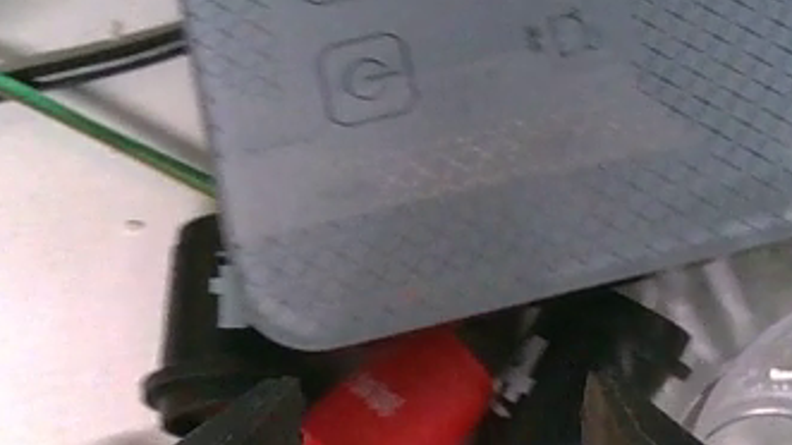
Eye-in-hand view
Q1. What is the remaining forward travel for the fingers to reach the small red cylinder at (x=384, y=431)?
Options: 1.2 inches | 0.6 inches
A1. 0.6 inches

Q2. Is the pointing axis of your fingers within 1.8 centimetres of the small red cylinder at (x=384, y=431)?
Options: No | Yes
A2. No

